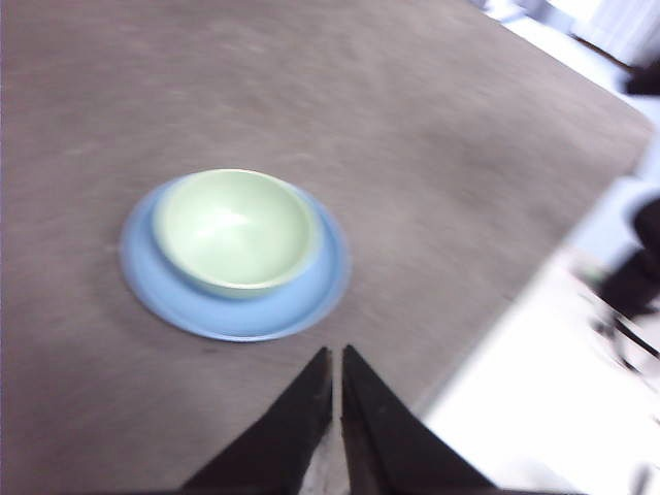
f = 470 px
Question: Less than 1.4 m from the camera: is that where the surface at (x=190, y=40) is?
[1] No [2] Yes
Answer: [2] Yes

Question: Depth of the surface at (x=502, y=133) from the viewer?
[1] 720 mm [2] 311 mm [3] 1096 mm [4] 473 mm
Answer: [1] 720 mm

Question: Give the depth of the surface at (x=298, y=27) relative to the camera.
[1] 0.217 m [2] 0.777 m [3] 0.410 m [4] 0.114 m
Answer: [2] 0.777 m

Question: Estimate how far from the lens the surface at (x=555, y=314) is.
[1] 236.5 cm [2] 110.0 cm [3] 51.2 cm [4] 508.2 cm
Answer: [3] 51.2 cm

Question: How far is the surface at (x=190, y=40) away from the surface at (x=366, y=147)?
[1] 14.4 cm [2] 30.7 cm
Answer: [2] 30.7 cm

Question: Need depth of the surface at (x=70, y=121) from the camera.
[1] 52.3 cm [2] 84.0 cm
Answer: [1] 52.3 cm

